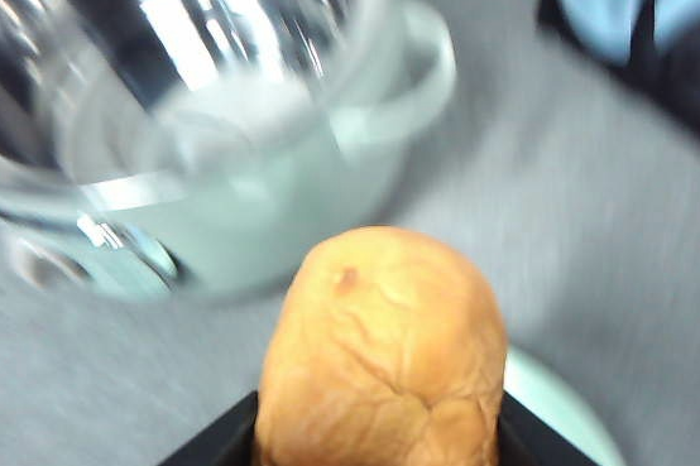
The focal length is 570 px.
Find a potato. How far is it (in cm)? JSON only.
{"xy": [375, 462], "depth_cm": 9.7}
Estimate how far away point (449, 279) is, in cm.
11.5
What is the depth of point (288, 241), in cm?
28.9
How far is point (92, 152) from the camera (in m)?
0.36
